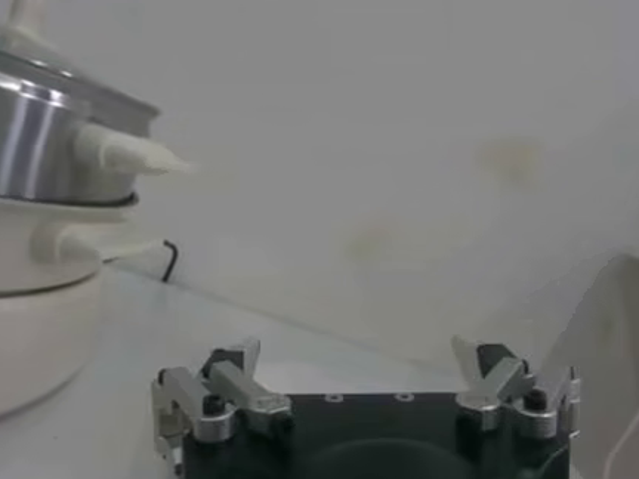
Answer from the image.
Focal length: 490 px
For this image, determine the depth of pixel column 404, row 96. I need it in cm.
66.8 cm
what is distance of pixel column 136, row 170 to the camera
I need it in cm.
28.9 cm
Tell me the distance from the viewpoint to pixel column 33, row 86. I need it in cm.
26.2 cm
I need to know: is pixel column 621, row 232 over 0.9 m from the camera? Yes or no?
No
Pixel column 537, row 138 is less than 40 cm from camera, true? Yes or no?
No
